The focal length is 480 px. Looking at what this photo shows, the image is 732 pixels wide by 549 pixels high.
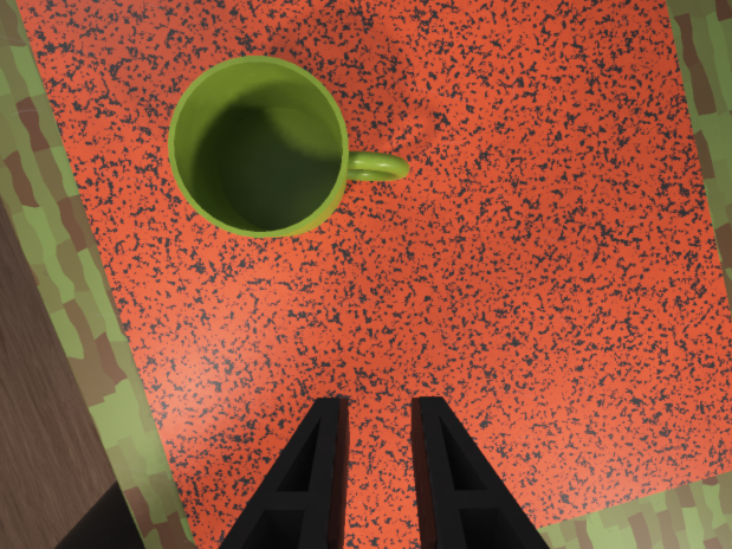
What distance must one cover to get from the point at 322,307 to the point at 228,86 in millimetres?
155

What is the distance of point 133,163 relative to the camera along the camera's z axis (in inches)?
12.82

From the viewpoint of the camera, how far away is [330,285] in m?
0.339

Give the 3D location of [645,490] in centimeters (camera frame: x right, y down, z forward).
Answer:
(21.3, 16.5, 36.4)

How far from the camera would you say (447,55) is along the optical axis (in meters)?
0.329

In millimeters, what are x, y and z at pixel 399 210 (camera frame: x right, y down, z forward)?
(23, -46, 337)

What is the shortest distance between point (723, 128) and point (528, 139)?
0.145 m

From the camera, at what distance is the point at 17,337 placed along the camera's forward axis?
1256 mm

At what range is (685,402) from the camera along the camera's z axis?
1.179 ft

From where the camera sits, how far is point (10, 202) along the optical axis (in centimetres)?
32.6

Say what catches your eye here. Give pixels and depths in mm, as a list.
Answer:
- mug [266, 149]: 325 mm

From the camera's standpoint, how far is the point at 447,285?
1.126 ft

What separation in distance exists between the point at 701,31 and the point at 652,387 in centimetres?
26.0

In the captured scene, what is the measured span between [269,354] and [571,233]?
23.5 cm

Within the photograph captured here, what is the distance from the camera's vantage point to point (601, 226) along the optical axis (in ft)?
1.131
